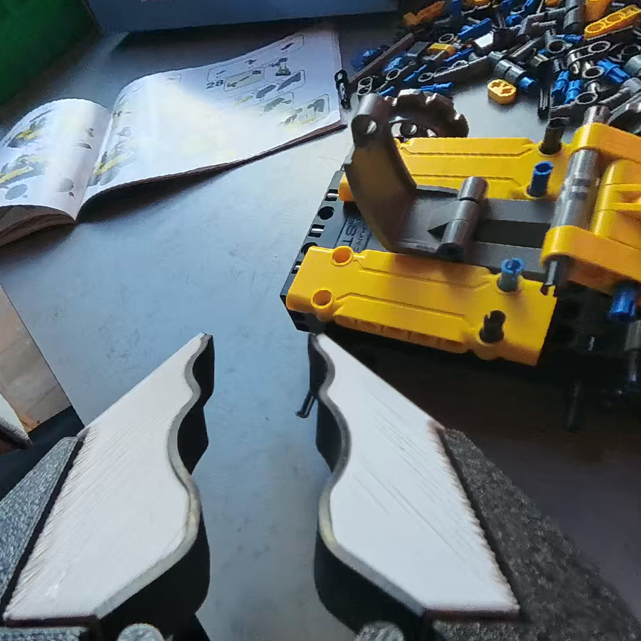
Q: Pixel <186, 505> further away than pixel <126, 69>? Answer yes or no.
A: No.
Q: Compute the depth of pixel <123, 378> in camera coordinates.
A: 20.6 centimeters.
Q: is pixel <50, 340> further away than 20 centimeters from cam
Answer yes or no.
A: Yes.
